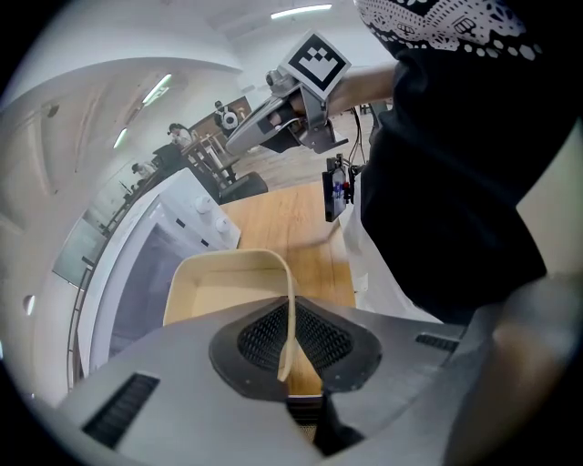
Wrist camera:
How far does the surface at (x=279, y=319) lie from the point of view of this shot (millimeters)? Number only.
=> 93
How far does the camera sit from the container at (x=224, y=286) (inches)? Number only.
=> 6.4
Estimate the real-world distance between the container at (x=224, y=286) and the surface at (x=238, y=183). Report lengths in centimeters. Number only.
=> 92.6
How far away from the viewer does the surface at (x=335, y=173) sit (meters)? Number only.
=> 0.208
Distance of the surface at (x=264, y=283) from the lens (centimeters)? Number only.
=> 14.9
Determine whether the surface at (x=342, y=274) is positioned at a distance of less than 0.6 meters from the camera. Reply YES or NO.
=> YES
